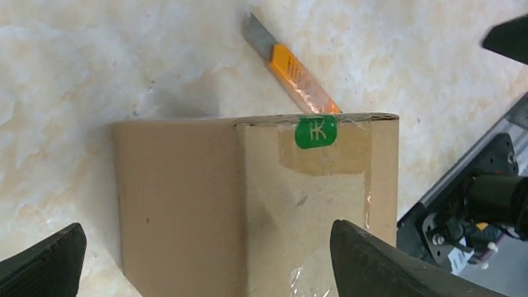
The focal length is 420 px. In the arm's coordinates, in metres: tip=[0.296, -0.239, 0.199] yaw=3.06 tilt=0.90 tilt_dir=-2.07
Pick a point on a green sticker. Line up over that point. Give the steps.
Green sticker: at (315, 133)
Going straight down, the gripper lands at: (97, 186)
Gap right in the image ≈ 0.050 m
Gap up in the image ≈ 0.035 m
Image right, in the arm's axes = (cos(yaw), sin(yaw)) = (cos(3.06), sin(3.06)) = (-0.997, 0.082)
Image up, in the arm's axes = (-sin(yaw), cos(yaw)) = (-0.082, -0.997)
Move = gap right × image right + gap up × image up = 0.050 × (-0.997, 0.082) + 0.035 × (-0.082, -0.997) = (-0.053, -0.031) m
Goal = tip + move = (0.296, -0.239) + (-0.053, -0.031) = (0.243, -0.270) m
Length of the move = √((-0.053)² + (-0.031)²) = 0.061 m
Lined up to begin with (within 0.02 m)? 0.061 ≥ 0.02, so no
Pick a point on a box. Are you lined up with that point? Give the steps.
Box: at (238, 187)
Going straight down, the gripper lands at: (97, 186)
Gap right in the image ≈ 0.016 m
Gap up in the image ≈ 0.014 m
Image right, in the arm's axes = (cos(yaw), sin(yaw)) = (cos(3.06), sin(3.06)) = (-0.997, 0.082)
Image up, in the arm's axes = (-sin(yaw), cos(yaw)) = (-0.082, -0.997)
Move = gap right × image right + gap up × image up = 0.016 × (-0.997, 0.082) + 0.014 × (-0.082, -0.997) = (-0.017, -0.013) m
Goal = tip + move = (0.296, -0.239) + (-0.017, -0.013) = (0.279, -0.252) m
Length of the move = √((-0.017)² + (-0.013)²) = 0.021 m
Lined up (within 0.02 m)? 0.021 ≥ 0.02, so no
